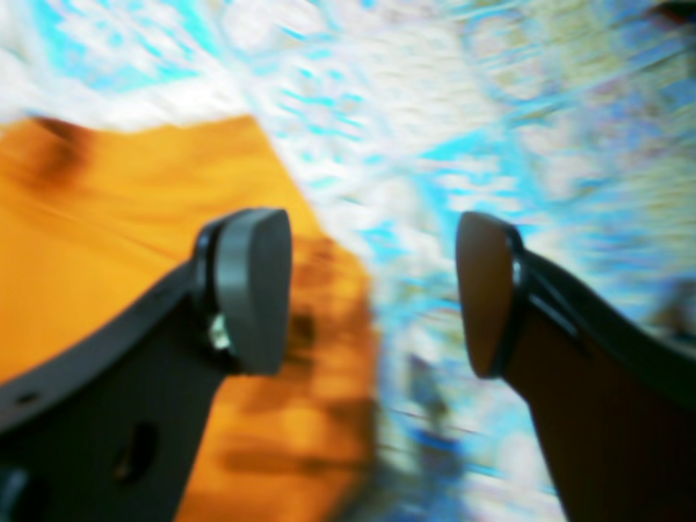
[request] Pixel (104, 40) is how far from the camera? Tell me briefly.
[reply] Looks like 236 millimeters.
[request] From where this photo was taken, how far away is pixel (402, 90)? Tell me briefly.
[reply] About 295 millimeters from the camera.
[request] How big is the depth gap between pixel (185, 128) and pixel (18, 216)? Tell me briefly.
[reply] Something like 35 millimeters.
